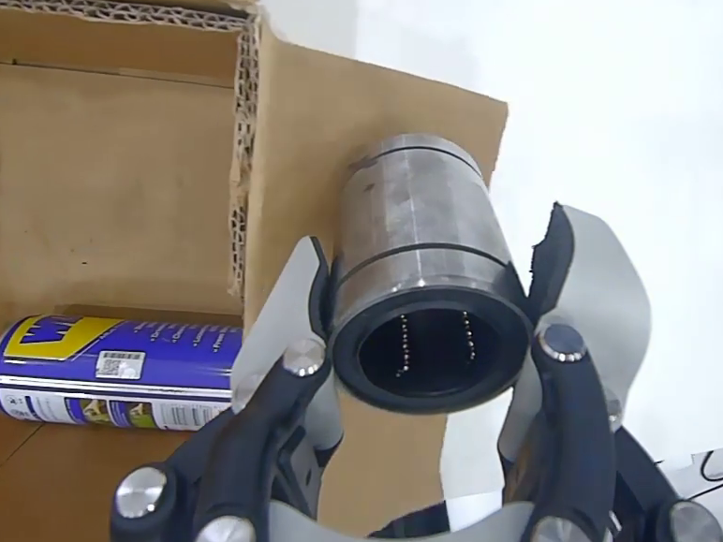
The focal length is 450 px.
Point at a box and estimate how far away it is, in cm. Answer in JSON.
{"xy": [73, 111], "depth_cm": 27.2}
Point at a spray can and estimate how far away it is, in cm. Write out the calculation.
Location: (51, 369)
Opposite edges: (91, 422), (98, 317)
Apparent span = √((98 - 91)² + (422 - 317)²) = 105 px
True span ≈ 6.2 cm
Distance = focal length · true span / apparent span = 450 · 6.2 / 105 = 26.6 cm
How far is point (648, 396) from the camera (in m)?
0.360
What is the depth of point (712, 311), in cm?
34.5
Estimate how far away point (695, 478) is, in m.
1.121
